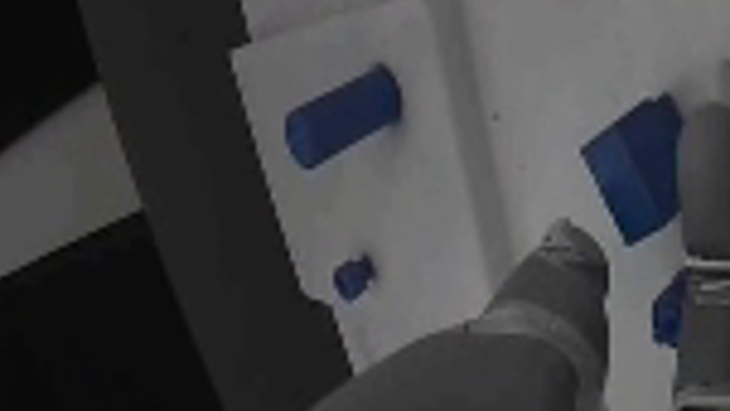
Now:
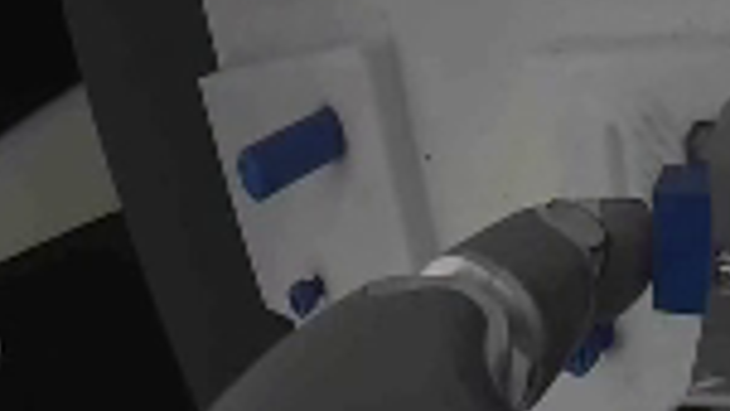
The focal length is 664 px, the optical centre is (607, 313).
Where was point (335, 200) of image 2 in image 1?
[390, 170]
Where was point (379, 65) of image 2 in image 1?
[442, 15]
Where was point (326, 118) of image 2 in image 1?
[379, 78]
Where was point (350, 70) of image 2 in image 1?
[408, 23]
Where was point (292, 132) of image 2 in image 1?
[340, 96]
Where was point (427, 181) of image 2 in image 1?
[497, 144]
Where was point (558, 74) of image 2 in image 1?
[665, 8]
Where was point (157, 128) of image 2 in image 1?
[182, 115]
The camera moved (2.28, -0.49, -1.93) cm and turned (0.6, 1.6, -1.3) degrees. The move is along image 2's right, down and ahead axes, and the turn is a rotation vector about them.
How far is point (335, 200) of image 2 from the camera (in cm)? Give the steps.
Match in image 1: (390, 170)
Lens distortion: too large to triangulate
Depth ≈ 24.7 cm
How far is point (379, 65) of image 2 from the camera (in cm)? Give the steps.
Match in image 1: (442, 15)
Lens distortion: too large to triangulate
Depth ≈ 20.8 cm
